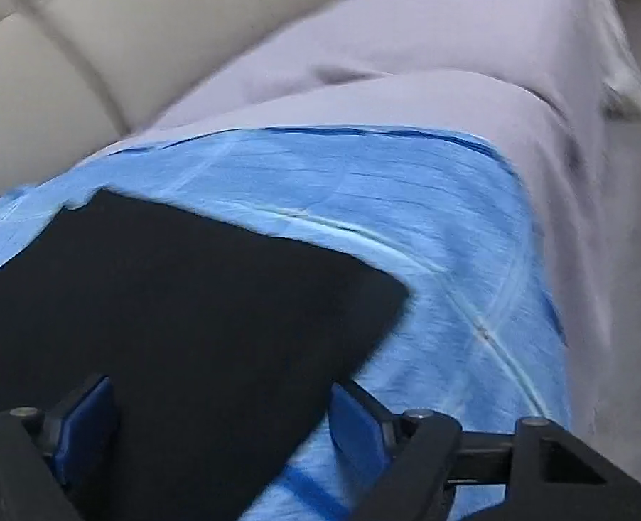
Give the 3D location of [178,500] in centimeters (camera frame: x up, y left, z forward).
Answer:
(-5.7, 3.1, 11.3)

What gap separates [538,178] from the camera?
0.979 feet

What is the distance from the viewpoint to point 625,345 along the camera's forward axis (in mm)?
564

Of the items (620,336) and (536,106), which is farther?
(620,336)

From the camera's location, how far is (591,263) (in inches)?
15.66

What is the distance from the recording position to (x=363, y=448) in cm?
10.7

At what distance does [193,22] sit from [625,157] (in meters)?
0.808

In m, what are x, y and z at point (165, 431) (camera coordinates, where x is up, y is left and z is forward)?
(-0.044, 0.039, 0.128)

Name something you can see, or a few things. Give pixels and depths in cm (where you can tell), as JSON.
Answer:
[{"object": "blue sheet", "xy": [436, 246]}, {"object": "pants", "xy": [195, 303]}, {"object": "grey seat cover", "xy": [472, 40], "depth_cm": 47.5}]

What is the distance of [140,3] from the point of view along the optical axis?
2.414 feet

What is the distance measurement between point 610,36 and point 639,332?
0.601 m

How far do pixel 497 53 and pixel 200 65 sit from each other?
1.664 ft

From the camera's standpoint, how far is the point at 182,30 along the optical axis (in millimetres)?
775

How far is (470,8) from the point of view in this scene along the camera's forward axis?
567mm

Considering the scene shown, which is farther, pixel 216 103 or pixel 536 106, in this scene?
pixel 216 103

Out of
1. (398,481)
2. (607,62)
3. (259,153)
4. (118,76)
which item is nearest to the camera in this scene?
(398,481)

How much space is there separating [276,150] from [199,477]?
21.4 cm

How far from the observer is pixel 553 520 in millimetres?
60
